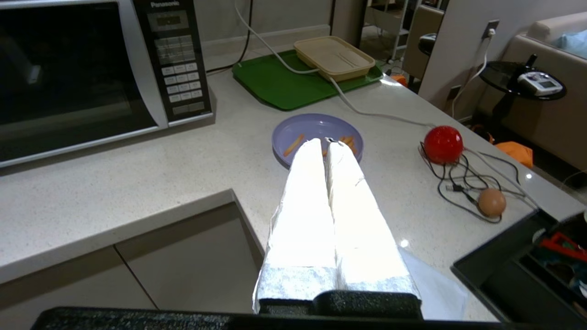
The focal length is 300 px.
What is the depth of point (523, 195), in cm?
61.3
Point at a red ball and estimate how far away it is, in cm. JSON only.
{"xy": [443, 144], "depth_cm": 62.0}
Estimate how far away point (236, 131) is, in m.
0.697
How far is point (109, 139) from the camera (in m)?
0.598
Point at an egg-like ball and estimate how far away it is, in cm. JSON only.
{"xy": [492, 201], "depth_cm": 54.0}
